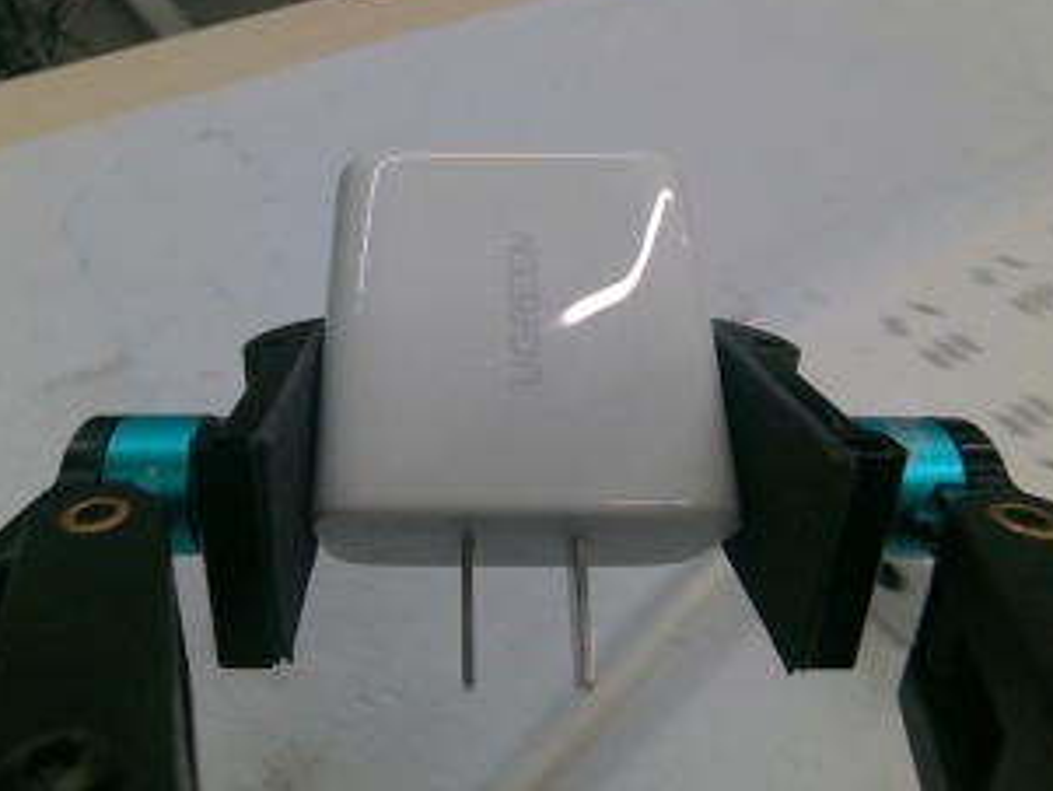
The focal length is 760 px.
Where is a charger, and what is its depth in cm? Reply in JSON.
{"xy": [523, 428], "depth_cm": 9.2}
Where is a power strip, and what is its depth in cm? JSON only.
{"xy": [1019, 337], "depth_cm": 22.2}
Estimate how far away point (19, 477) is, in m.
0.215
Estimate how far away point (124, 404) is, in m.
0.231
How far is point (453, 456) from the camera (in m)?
0.090
